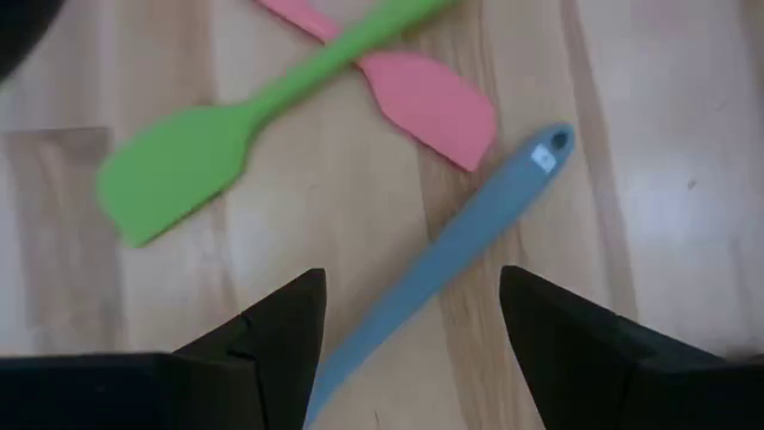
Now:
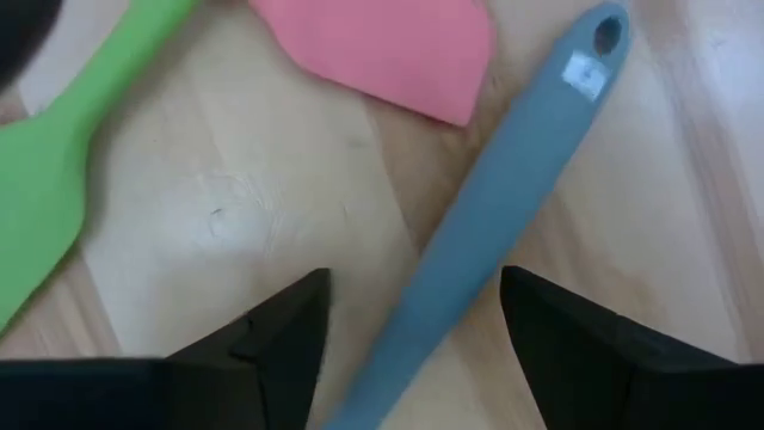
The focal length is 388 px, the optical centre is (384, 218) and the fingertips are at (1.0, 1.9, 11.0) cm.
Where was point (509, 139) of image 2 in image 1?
[496, 183]
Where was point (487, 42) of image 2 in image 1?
[493, 124]
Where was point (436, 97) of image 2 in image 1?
[458, 151]
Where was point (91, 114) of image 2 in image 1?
[260, 114]
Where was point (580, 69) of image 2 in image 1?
[541, 155]
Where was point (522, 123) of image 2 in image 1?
[505, 176]
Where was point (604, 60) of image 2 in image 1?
[555, 154]
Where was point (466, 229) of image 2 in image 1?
[462, 230]
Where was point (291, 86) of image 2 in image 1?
[377, 125]
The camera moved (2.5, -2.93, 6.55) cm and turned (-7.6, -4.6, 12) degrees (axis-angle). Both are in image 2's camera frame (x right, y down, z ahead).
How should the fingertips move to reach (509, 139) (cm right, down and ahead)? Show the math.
In image 1: (496, 183)
Lens distortion: small
With the camera's turn undone = (496, 183) rotated by (7.6, 4.6, -12) degrees = (518, 102)
Disparity in y = 102 - 139 = -37 px
Pixels from centre = 102 - 218 = -116 px
Depth = (focal length * move down - pixels from centre * move ahead) / disparity = (388 * (-2.93) - (-116) * 6.55) / (-37) = (-1136.84 - (-759.8)) / (-37) = -377.04 / (-37) = 10.2 cm
Right of the camera = (x - centre x) * depth / focal length = (509 - 384) * 10.2 / 388 = 3.3 cm
Down from the camera = (y - centre y) * depth / focal length = (139 - 218) * 10.2 / 388 = -2.1 cm
Offset = (right, down, depth) - fingertips = (3.3, -2.1, 10.2) - (1.0, 1.9, 11.0) = (2.3, -4.0, -0.8) cm
Between the fingers? no
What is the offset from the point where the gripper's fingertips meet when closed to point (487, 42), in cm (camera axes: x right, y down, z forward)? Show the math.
In image 1: (493, 124)
Lens distortion: small
With the camera's turn undone = (493, 124) rotated by (7.6, 4.6, -12) degrees = (504, 39)
Disparity in x = 504 - 487 = 17 px
Pixels from centre = 504 - 384 = 120 px
Depth = (focal length * move right - pixels from centre * move ahead) / disparity = (388 * 2.5 - 120 * 6.55) / 17 = (970 - 786) / 17 = 184 / 17 = 10.8 cm
Right of the camera = (x - centre x) * depth / focal length = (487 - 384) * 10.8 / 388 = 2.9 cm
Down from the camera = (y - centre y) * depth / focal length = (42 - 218) * 10.8 / 388 = -4.9 cm
Offset = (right, down, depth) - fingertips = (2.9, -4.9, 10.8) - (1.0, 1.9, 11.0) = (1.9, -6.8, -0.2) cm
Between the fingers? no
